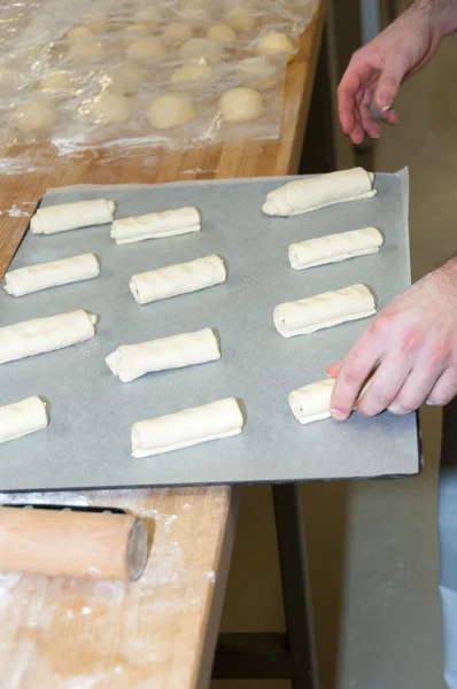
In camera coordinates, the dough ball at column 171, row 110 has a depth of one hundred eighty-five centimetres.
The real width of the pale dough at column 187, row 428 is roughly three centimetres.
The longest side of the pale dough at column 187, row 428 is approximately eleven centimetres.
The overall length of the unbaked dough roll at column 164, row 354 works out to eleven centimetres.
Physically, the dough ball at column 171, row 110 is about seven centimetres in length.
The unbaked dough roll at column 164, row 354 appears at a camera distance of one hundred thirty-six centimetres.
